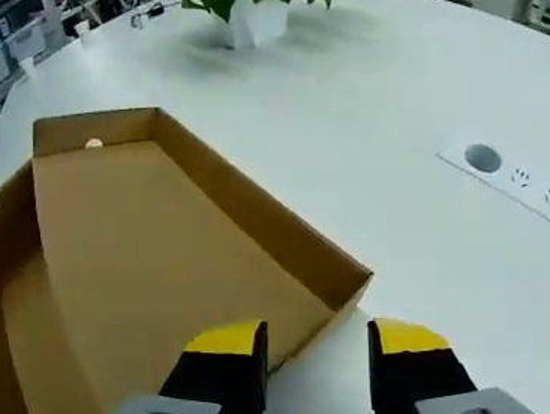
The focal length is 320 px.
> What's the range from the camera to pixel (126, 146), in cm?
32.0cm
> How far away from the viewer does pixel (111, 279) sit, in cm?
17.3cm
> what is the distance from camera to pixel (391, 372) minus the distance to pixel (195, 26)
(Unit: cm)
-63.8cm
